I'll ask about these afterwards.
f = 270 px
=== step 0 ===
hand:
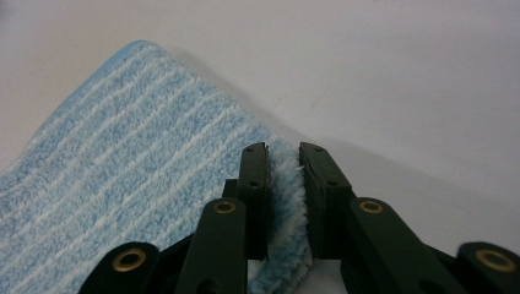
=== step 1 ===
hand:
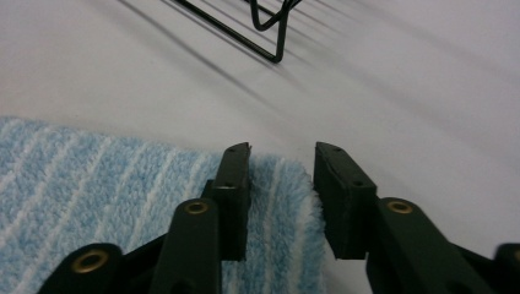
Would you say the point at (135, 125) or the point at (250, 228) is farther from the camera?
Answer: point at (135, 125)
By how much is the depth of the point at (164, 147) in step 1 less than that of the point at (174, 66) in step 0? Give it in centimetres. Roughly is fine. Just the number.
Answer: 3
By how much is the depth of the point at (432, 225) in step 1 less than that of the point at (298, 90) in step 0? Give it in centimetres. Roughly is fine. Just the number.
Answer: 8
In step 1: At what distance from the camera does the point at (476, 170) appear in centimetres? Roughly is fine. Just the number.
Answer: 13
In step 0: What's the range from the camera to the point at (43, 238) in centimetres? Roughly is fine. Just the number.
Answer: 12
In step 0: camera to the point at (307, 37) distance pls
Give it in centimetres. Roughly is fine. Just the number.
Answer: 15
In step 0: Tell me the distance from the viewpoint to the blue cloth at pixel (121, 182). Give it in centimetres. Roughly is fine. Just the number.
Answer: 12
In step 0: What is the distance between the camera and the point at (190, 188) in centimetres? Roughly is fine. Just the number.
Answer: 10
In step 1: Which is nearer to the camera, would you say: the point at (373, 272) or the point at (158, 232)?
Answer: point at (373, 272)
